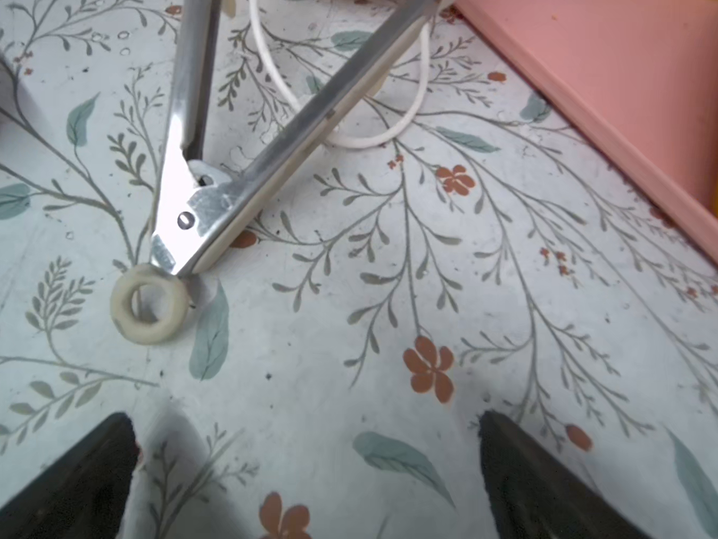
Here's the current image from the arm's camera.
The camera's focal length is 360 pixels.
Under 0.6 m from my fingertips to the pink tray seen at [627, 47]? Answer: yes
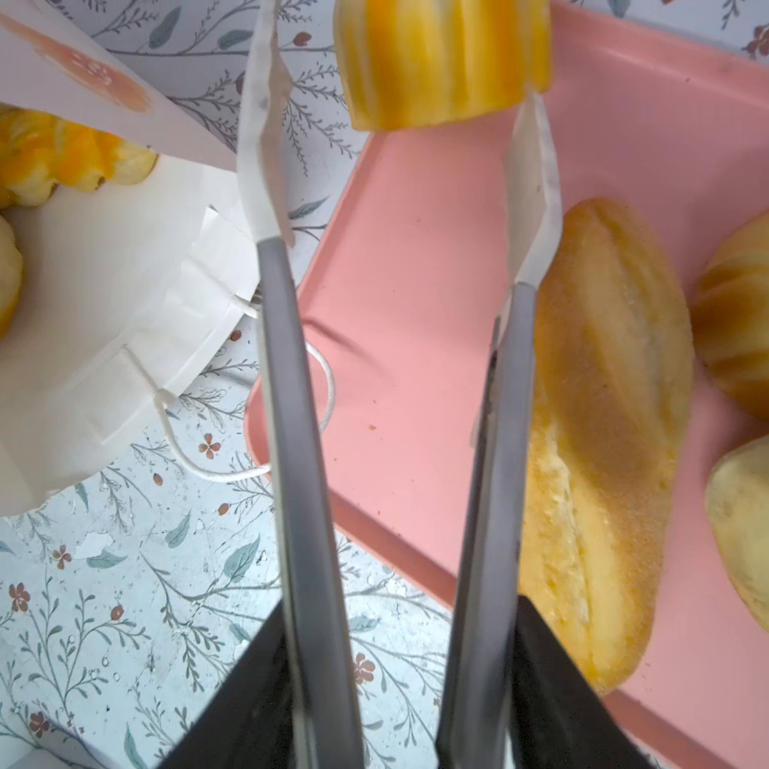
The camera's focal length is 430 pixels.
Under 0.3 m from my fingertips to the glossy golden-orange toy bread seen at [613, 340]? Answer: yes
